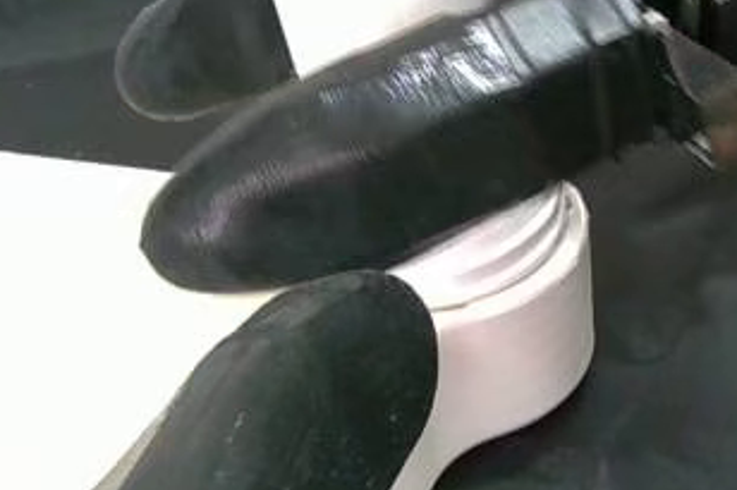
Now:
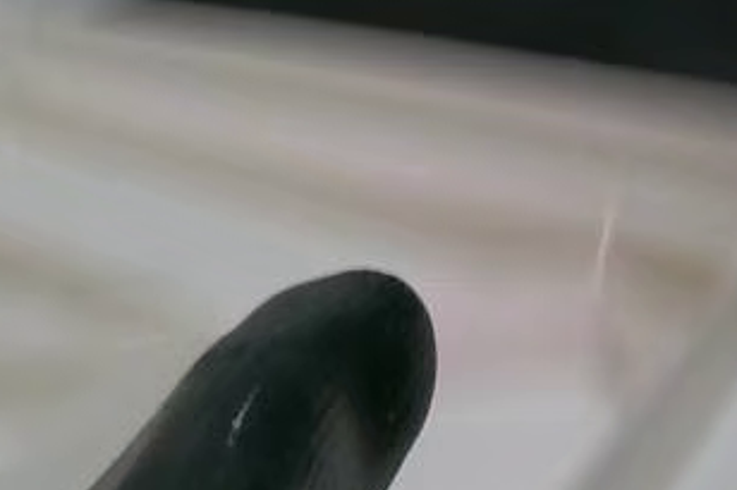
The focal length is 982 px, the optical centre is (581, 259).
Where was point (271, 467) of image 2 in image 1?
on the gripper
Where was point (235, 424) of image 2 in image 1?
on the gripper
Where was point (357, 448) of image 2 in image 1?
on the gripper
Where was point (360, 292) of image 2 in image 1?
on the gripper
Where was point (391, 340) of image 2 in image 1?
on the gripper
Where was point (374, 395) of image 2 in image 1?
on the gripper
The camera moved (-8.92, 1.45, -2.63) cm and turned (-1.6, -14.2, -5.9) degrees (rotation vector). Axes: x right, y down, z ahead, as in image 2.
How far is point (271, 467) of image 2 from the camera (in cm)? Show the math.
In image 1: it moves with the camera, so can't triangulate
Depth by eye ≈ 6.5 cm
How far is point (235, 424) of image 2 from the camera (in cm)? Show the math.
In image 1: it moves with the camera, so can't triangulate
Depth by eye ≈ 6.6 cm
